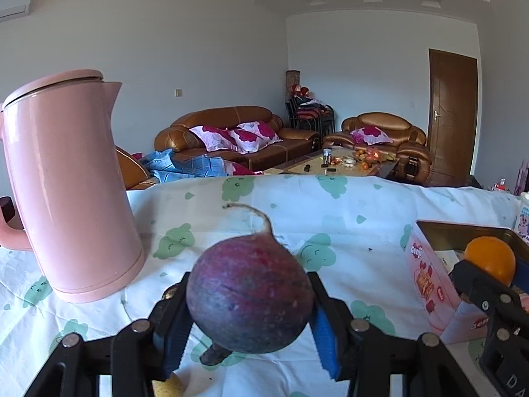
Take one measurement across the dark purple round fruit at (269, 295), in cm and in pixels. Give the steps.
Actual size ≈ 4.6 cm
Edge pixels: (199, 257), (309, 316)
Size in the image = √((309 - 199)² + (316 - 257)²) = 125 px
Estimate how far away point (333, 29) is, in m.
3.349
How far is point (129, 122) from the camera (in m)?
2.202
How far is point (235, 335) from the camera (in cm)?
7.7
